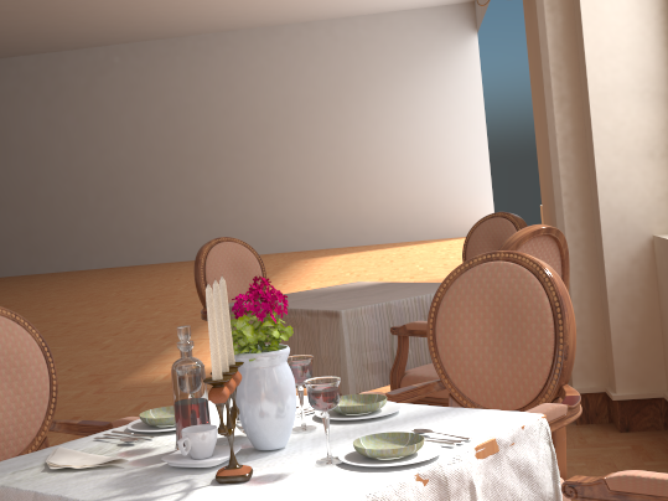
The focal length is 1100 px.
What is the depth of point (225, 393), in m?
1.732
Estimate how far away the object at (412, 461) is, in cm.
180.5
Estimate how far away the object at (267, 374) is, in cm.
194.1
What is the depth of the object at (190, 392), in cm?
199.0
